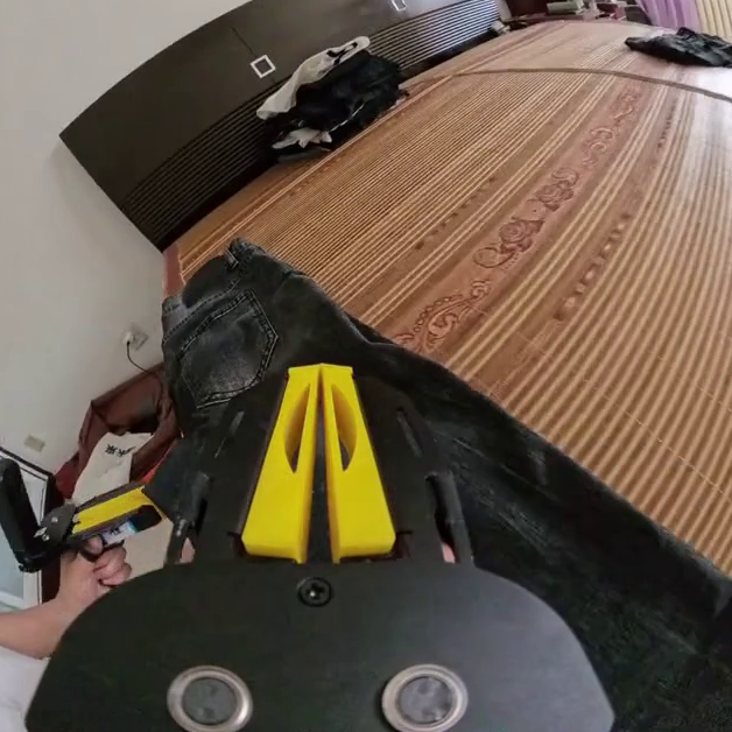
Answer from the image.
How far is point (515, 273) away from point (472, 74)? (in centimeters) 97.0 cm
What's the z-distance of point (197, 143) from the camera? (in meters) 0.999 m
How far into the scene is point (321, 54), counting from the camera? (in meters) 0.696 m
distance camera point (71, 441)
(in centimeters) 148.6 cm
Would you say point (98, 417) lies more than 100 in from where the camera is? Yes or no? no
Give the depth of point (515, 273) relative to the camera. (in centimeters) 38.5 cm
